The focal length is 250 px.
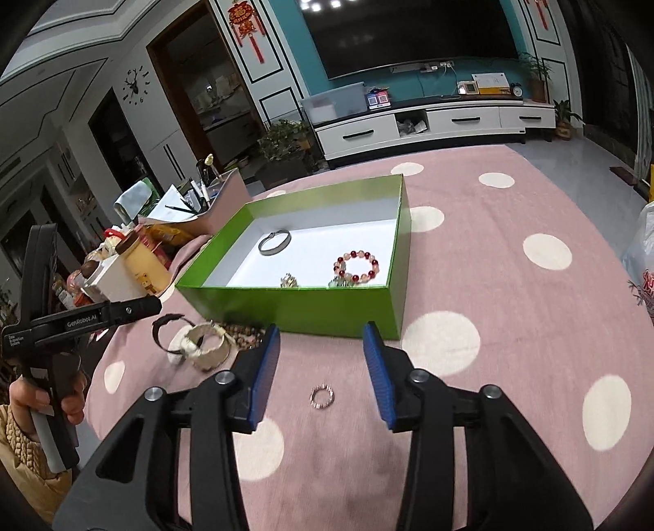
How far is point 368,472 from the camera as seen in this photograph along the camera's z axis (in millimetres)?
138

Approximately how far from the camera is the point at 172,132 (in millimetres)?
2150

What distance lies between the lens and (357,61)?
1.473m

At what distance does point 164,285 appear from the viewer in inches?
18.06

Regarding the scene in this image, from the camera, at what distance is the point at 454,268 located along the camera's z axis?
258 millimetres

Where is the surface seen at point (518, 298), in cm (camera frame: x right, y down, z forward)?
(19.7, 3.3, 19.6)

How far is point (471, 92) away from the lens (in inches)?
54.77

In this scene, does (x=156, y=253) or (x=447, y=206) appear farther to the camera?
(x=156, y=253)

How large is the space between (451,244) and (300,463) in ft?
0.953

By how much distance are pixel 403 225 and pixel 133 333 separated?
0.508 m

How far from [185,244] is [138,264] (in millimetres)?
161

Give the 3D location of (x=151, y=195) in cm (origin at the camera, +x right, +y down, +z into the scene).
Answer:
(-55.0, -22.4, 64.3)

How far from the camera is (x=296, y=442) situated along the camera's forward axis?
6.83 inches

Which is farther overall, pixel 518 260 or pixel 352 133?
pixel 352 133

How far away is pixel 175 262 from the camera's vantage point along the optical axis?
503mm

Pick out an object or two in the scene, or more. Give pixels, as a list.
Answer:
- small beaded ring [322, 396]

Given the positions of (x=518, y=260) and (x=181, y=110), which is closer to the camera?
(x=518, y=260)

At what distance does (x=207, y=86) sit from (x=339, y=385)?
15.409ft
